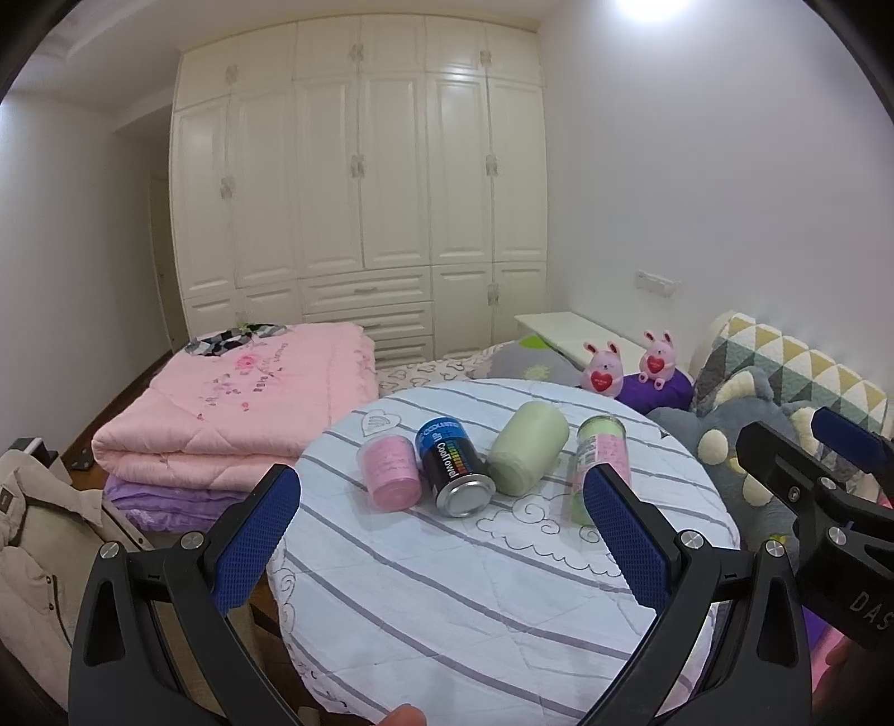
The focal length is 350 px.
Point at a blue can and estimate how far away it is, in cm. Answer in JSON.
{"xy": [461, 485], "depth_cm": 33.0}
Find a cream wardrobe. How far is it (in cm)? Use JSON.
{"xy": [358, 167], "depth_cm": 170.7}
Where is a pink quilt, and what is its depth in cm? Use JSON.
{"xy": [212, 422], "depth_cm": 78.9}
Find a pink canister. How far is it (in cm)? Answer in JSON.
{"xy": [386, 459], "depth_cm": 36.4}
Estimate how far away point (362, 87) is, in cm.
149.6
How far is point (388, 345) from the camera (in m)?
2.161
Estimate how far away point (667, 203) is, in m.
1.099
